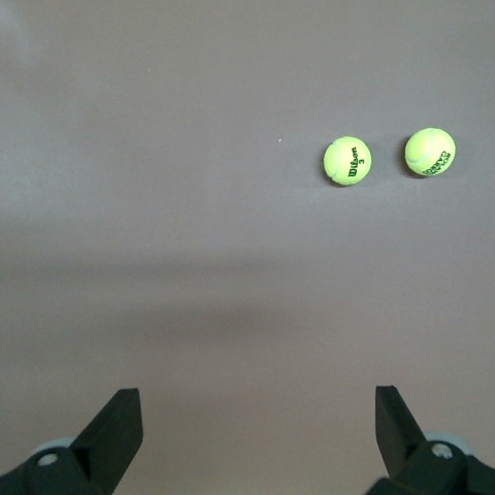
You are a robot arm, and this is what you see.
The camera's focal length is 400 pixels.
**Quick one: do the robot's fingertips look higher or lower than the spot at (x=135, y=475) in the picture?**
higher

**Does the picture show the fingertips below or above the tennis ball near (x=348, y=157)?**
below

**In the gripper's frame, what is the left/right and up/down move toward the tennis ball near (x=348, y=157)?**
10.2 cm to the right and 14.1 cm up

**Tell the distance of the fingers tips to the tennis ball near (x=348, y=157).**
44.6 cm

